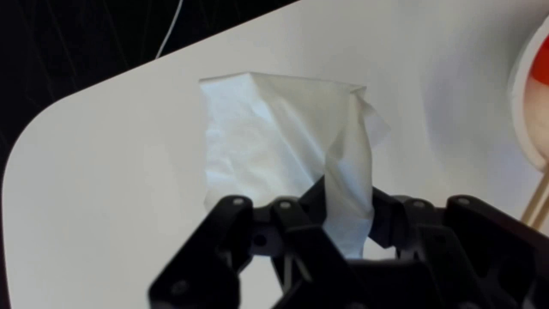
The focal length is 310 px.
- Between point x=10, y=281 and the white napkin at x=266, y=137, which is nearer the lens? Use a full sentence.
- Of the white napkin at x=266, y=137 and point x=10, y=281, the lower depth value goes to the white napkin at x=266, y=137.
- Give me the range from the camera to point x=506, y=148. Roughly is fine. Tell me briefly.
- The range from the camera to point x=506, y=148 is 11 in.
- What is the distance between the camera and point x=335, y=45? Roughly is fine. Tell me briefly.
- The camera sees point x=335, y=45 at a depth of 11 in.
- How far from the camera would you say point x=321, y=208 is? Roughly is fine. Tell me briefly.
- The z-distance from the camera to point x=321, y=208 is 6 in.
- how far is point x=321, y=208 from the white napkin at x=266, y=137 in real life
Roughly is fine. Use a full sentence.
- The vector from the white napkin at x=266, y=137 to point x=321, y=208 has a length of 2 in.
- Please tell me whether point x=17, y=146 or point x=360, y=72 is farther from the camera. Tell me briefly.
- For point x=17, y=146 versus point x=360, y=72, the deeper object is point x=17, y=146.
